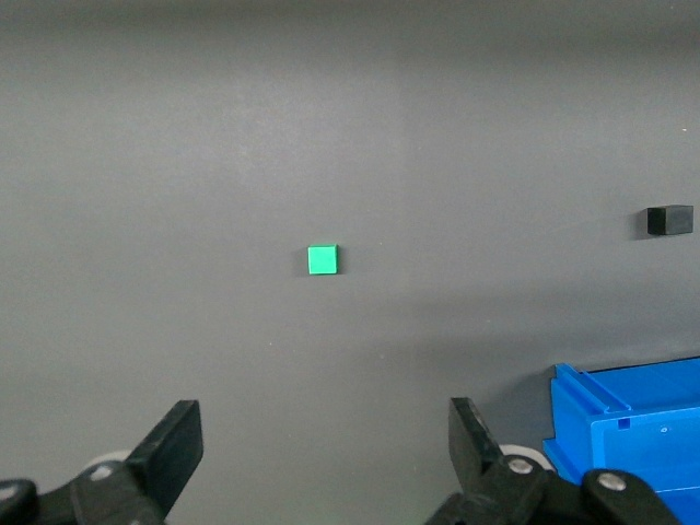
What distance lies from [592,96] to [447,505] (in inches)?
23.62

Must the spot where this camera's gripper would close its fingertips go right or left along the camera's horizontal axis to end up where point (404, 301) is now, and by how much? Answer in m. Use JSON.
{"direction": "right", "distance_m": 0.081}

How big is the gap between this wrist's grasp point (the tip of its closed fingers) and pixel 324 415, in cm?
48.5

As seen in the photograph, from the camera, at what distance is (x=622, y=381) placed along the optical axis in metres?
0.556

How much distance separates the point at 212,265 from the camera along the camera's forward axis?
588mm

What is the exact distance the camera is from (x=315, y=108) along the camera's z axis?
0.549 metres

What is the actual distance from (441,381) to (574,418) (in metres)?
0.174

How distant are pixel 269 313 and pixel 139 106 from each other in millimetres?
324

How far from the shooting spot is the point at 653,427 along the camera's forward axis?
0.610 meters

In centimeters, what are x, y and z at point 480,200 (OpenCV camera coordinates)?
(17.0, -8.9, 56.5)

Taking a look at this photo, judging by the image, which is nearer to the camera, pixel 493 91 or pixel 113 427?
pixel 493 91

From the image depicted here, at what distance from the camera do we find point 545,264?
57.7cm

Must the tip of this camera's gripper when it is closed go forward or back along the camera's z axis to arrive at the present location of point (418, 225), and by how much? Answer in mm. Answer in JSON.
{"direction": "forward", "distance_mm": 408}

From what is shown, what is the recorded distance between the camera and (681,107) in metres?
0.539

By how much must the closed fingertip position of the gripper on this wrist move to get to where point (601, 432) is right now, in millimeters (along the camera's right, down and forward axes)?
(280, 118, 293)

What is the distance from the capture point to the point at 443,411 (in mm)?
617

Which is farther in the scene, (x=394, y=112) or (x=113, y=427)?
(x=113, y=427)

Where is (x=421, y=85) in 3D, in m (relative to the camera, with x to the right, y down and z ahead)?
(0.088, -0.233, 0.542)

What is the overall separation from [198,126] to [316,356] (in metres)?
0.351

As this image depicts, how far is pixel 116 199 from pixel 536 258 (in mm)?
579

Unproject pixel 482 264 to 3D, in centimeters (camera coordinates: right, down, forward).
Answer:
(17.7, -0.4, 57.9)

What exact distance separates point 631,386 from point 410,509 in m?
0.362

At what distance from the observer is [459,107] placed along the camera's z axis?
545mm

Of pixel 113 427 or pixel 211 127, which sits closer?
pixel 211 127

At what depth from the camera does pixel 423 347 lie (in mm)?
601
